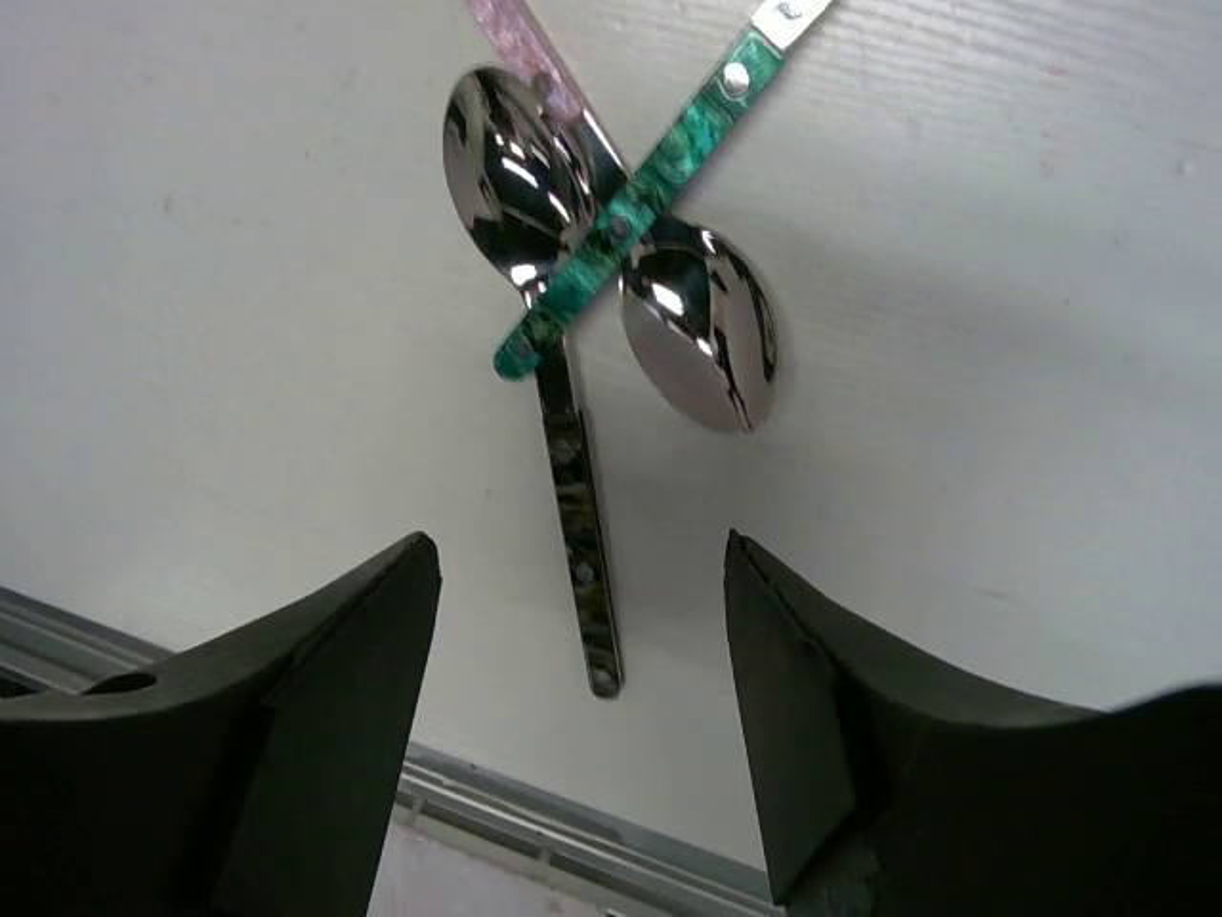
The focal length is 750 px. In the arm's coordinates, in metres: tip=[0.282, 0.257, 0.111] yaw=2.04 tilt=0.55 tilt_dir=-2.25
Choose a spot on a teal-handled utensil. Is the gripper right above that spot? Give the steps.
Teal-handled utensil: at (753, 62)
Going straight down, the gripper lands at: (667, 410)
Error right in the picture ≈ 0.021 m
Error up in the picture ≈ 0.096 m
Picture right, in the arm's axes = (cos(yaw), sin(yaw)) = (cos(2.04), sin(2.04)) = (-0.452, 0.892)
Picture up, in the arm's axes = (-sin(yaw), cos(yaw)) = (-0.892, -0.452)
Move = error right × picture right + error up × picture up = 0.021 × (-0.452, 0.892) + 0.096 × (-0.892, -0.452) = (-0.095, -0.025) m
New position = tip + move = (0.282, 0.257) + (-0.095, -0.025) = (0.187, 0.232) m
Length of the move = √((-0.095)² + (-0.025)²) = 0.098 m
Lined up (within 0.02 m)? 0.098 ≥ 0.02, so no
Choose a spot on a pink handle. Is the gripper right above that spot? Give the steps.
Pink handle: at (510, 42)
Going straight down, the gripper lands at: (667, 410)
Error right in the picture ≈ -0.045 m
Error up in the picture ≈ 0.102 m
Picture right, in the arm's axes = (cos(yaw), sin(yaw)) = (cos(2.04), sin(2.04)) = (-0.452, 0.892)
Picture up, in the arm's axes = (-sin(yaw), cos(yaw)) = (-0.892, -0.452)
Move = error right × picture right + error up × picture up = -0.045 × (-0.452, 0.892) + 0.102 × (-0.892, -0.452) = (-0.071, -0.086) m
New position = tip + move = (0.282, 0.257) + (-0.071, -0.086) = (0.211, 0.171) m
Length of the move = √((-0.071)² + (-0.086)²) = 0.112 m
Lined up (within 0.02 m)? 0.112 ≥ 0.02, so no
